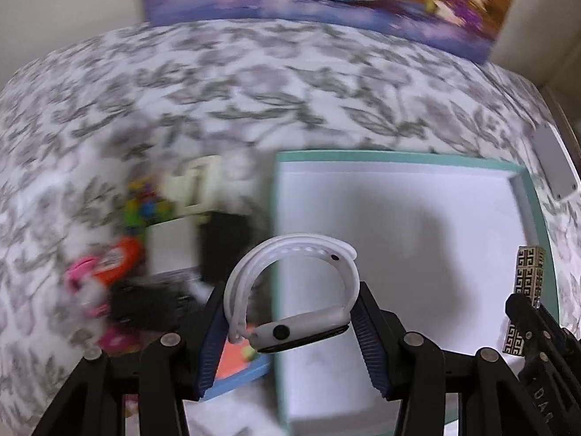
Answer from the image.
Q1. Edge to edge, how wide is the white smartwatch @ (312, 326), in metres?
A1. 0.054 metres

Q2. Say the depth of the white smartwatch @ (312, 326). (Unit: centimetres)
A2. 9.1 centimetres

